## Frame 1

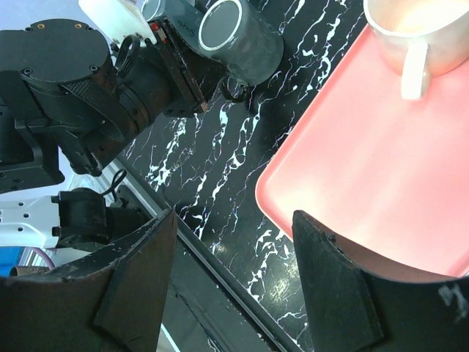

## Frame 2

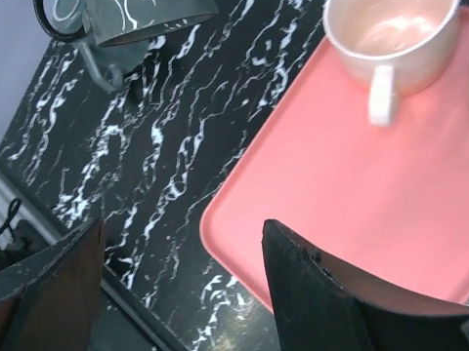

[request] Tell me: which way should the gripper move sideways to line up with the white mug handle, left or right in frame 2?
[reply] right
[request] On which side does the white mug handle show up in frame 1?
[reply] right
